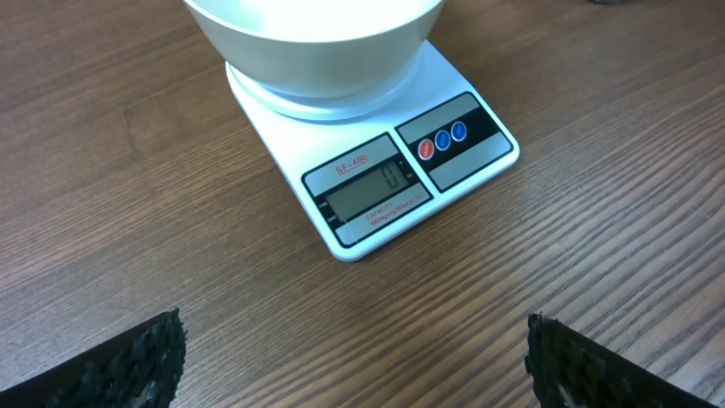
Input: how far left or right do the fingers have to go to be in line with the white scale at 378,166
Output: 1.1 centimetres to the right.
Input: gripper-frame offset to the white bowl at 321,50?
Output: Move 2.0 centimetres to the left, 6.1 centimetres up and 12.0 centimetres forward.
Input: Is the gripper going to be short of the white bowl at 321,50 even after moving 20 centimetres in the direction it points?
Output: No
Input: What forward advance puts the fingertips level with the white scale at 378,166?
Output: Looks like 15.7 centimetres.
